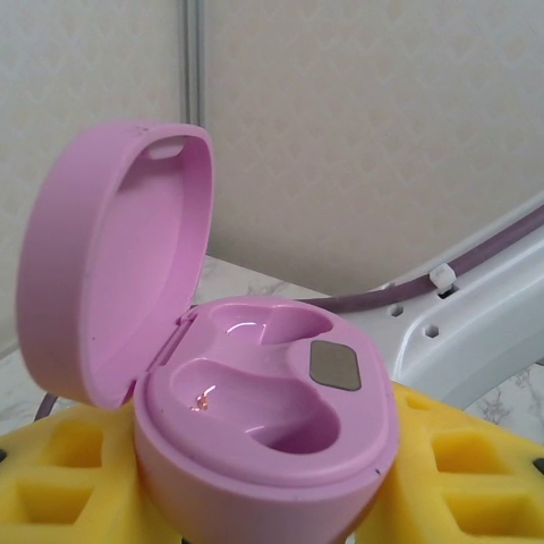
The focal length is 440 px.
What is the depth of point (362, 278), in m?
0.826
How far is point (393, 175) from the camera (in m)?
0.720
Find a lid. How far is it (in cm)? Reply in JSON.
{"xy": [113, 246], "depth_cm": 7.3}
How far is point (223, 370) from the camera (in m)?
0.071
